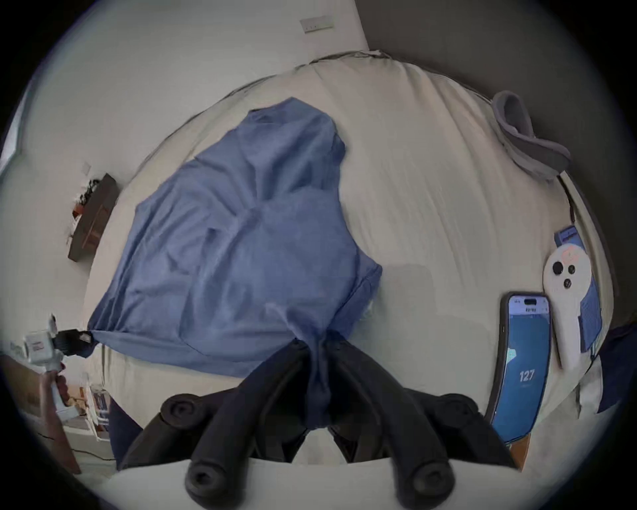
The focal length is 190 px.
Quick sanity check: the surface at x=370, y=148 more than 100 millimetres out from the camera? (Y/N) Y
Quick sanity check: the surface at x=446, y=264 more than 100 millimetres out from the camera? (Y/N) Y
Quick sanity check: the surface at x=257, y=107 more than 290 millimetres out from the camera? (Y/N) Y
Quick sanity check: the surface at x=211, y=104 more than 590 millimetres out from the camera? (Y/N) Y
Quick sanity check: the surface at x=327, y=98 more than 700 millimetres out from the camera? (Y/N) N
Quick sanity check: the surface at x=431, y=107 more than 540 millimetres out from the camera? (Y/N) N
Where along the depth axis is the surface at x=411, y=242, counting from the camera? 193 millimetres
Let me check the distance from the surface at x=370, y=148 to the surface at x=411, y=242. 150 millimetres
